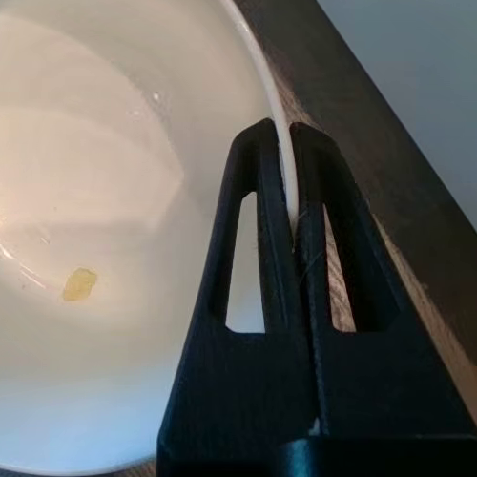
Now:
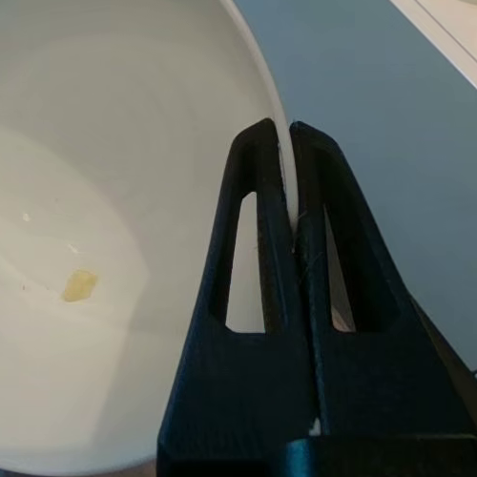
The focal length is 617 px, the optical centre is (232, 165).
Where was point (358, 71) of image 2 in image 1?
out of view
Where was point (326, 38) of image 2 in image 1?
out of view
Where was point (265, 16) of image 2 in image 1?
out of view
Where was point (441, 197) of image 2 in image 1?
out of view
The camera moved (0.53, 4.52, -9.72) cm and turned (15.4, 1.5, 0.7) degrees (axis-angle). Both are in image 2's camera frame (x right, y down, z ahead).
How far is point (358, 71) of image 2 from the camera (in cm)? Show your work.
In image 1: out of view, so can't triangulate
Depth ≈ 57.3 cm
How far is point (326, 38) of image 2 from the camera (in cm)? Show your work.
In image 1: out of view, so can't triangulate
Depth ≈ 59.3 cm
